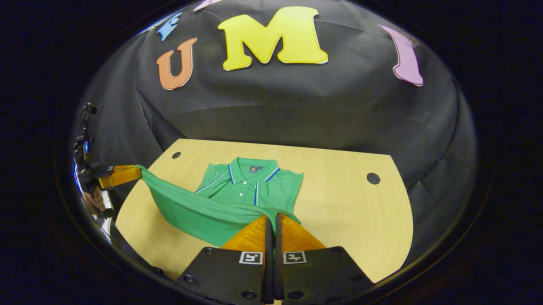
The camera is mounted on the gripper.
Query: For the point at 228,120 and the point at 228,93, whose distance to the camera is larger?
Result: point at 228,120
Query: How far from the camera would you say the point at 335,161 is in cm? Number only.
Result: 44.9
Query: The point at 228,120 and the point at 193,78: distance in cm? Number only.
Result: 27.9
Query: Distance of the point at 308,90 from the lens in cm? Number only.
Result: 36.2
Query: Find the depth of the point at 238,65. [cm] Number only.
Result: 35.3
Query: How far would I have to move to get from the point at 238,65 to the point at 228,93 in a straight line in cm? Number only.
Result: 13.3
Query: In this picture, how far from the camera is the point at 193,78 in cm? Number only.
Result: 40.3
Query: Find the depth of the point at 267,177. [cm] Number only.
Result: 41.5
